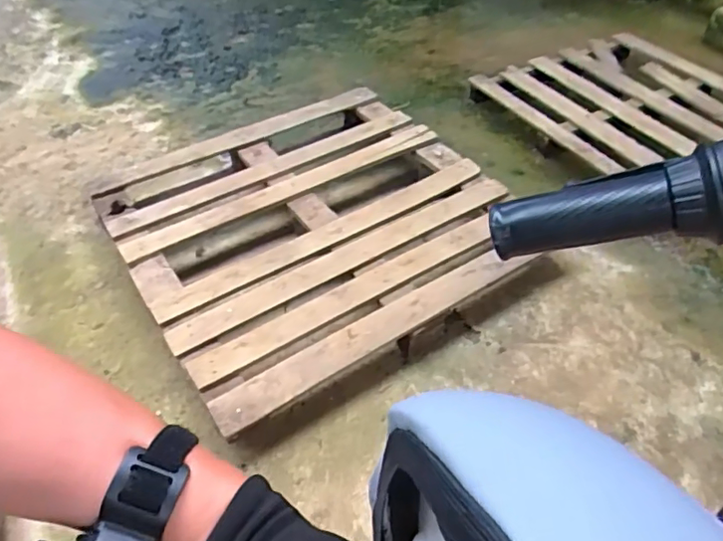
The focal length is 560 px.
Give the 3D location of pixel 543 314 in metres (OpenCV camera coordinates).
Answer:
(0.483, 0.118, 1.490)

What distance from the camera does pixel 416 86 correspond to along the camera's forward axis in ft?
8.088

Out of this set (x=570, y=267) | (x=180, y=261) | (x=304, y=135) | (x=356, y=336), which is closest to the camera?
(x=356, y=336)

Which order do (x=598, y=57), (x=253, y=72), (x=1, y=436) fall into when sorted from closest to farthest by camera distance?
1. (x=1, y=436)
2. (x=598, y=57)
3. (x=253, y=72)

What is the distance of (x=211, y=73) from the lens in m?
2.708

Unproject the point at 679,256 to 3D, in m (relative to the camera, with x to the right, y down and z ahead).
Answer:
(0.920, -0.042, 1.620)

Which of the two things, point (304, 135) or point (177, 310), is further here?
point (304, 135)

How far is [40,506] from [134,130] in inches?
88.94

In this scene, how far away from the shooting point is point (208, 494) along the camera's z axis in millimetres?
309

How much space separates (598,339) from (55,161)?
2.067 meters

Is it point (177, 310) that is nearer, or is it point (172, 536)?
point (172, 536)

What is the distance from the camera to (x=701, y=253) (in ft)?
5.325

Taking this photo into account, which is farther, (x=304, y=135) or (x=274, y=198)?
(x=304, y=135)

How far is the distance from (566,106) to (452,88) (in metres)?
0.507

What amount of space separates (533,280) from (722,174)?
52.52 inches

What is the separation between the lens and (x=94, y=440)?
0.304m

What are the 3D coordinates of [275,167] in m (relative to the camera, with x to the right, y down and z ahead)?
(-0.287, -0.343, 1.866)

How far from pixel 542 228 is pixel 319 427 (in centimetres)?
106.7

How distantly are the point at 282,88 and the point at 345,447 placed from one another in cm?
178.2

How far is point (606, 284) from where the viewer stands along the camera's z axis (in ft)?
5.107

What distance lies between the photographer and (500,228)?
0.340 meters

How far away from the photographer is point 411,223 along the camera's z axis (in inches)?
63.30

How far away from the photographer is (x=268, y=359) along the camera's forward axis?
138.4 centimetres
